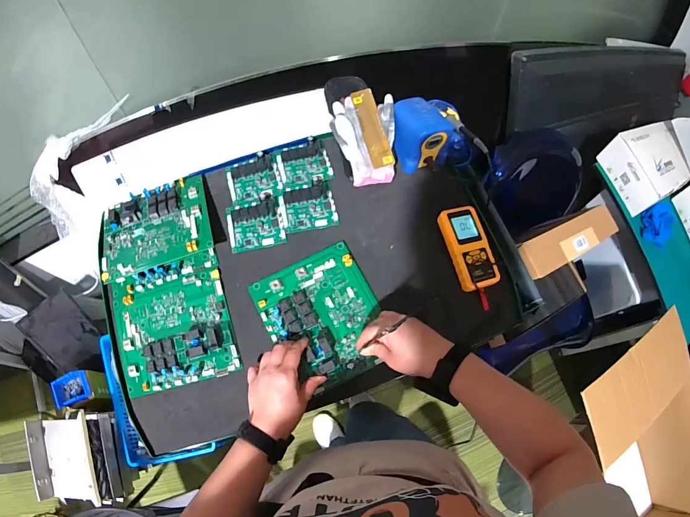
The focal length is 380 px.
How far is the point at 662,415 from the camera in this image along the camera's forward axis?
22.06 inches

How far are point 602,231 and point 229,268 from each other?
0.837 metres

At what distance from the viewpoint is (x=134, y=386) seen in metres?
0.510

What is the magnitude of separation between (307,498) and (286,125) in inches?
33.64

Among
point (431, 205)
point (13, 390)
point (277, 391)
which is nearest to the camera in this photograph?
point (277, 391)

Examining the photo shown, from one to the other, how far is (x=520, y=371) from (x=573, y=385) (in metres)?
0.517

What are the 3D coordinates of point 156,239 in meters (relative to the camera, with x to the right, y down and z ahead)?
(-0.310, -0.035, 0.569)

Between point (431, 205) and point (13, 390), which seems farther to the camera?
point (13, 390)

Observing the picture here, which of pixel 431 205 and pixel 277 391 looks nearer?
pixel 277 391

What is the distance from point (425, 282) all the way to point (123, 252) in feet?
1.671

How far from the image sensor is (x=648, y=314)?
5.117 feet

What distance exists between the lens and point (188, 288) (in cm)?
57.7

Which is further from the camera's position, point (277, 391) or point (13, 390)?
point (13, 390)

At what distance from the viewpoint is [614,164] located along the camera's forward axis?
819 mm

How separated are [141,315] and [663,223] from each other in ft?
4.111

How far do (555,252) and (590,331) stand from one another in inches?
21.78

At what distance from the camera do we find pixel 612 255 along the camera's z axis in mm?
1031

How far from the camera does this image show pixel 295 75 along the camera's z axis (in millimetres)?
919

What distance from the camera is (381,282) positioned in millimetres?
605

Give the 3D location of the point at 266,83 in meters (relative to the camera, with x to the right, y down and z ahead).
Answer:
(-0.197, -0.456, 0.887)

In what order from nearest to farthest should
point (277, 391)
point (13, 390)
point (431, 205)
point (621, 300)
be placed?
point (277, 391) < point (431, 205) < point (621, 300) < point (13, 390)

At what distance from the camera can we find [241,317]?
0.565 meters

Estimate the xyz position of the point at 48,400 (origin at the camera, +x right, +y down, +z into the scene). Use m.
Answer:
(-1.285, 0.591, 1.170)
